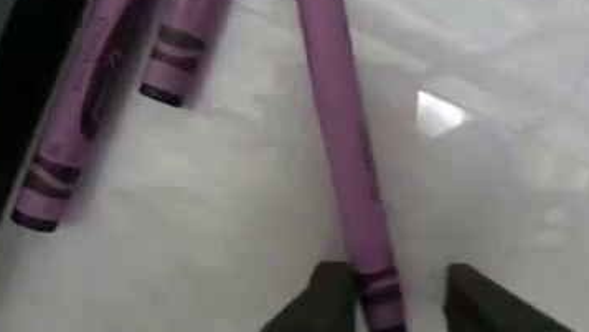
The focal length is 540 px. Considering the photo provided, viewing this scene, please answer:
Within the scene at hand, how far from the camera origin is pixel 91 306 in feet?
0.337

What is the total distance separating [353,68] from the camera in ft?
0.312

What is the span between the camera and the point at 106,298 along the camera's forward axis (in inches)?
4.03

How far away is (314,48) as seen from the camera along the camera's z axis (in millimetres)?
94

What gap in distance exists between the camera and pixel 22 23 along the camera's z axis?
3.63 inches

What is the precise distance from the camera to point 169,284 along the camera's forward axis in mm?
102

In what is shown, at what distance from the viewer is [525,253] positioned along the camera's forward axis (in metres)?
0.101

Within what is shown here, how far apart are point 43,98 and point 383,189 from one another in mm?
64

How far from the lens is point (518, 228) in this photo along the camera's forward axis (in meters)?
0.101

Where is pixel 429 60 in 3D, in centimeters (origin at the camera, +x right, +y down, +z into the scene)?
(2.5, -2.0, 9.9)

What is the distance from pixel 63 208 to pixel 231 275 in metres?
0.032

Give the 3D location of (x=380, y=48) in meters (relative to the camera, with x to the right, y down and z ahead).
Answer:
(0.016, -0.022, 0.099)

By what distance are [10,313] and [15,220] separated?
0.066 feet

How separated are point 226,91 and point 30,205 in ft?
0.126

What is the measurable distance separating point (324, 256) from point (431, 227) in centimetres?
2.2

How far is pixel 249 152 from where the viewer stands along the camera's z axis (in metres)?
0.101

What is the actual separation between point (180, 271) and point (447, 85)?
0.201 feet

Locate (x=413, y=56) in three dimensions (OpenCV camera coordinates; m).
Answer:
(0.022, -0.020, 0.099)
